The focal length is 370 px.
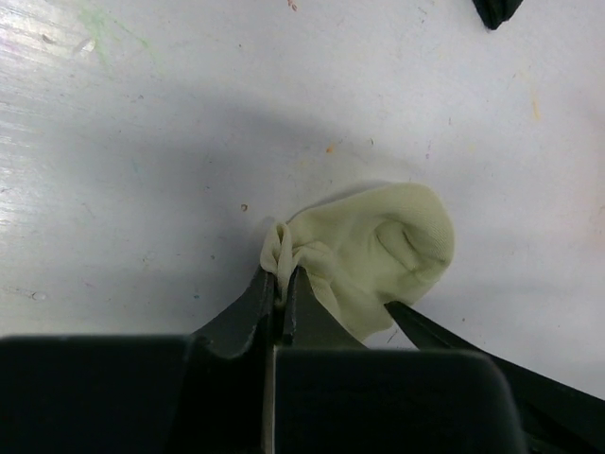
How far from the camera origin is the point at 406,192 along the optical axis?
0.524 ft

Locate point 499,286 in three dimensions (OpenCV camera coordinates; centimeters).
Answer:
(13.7, 3.9, 25.3)

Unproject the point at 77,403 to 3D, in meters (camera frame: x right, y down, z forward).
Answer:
(-0.019, 0.014, 0.030)

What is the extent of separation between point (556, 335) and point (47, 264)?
377 mm

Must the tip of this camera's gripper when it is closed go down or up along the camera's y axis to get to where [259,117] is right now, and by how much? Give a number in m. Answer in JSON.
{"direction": "up", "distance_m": 0.059}

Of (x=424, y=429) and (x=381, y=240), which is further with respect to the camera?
(x=381, y=240)

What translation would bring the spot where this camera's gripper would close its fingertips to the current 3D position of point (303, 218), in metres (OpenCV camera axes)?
(0.007, -0.022, 0.006)

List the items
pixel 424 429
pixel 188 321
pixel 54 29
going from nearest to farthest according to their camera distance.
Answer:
pixel 424 429
pixel 54 29
pixel 188 321

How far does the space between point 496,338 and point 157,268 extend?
24.9 centimetres

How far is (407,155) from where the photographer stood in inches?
6.98

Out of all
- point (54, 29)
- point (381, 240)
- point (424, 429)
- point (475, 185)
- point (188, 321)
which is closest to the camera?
point (424, 429)

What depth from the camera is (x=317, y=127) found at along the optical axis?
0.491 ft

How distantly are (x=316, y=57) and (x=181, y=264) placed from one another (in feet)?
0.308

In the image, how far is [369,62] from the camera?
0.499 feet

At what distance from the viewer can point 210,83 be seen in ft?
0.411

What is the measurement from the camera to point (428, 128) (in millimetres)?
178

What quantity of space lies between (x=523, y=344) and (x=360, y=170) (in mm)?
234

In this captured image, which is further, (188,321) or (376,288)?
(376,288)

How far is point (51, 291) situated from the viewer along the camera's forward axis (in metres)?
0.121

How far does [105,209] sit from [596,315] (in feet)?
1.406

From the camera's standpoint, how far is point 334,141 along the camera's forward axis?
15.6cm

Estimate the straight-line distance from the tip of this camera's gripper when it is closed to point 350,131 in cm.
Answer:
6.6

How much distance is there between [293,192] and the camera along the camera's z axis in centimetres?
15.4

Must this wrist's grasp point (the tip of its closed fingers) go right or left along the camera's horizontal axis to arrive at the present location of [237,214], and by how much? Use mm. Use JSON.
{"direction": "left", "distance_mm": 19}

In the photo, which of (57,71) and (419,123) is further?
(419,123)

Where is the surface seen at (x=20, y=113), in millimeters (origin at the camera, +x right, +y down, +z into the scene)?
(-80, -33, 104)

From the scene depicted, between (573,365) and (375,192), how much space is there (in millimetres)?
351
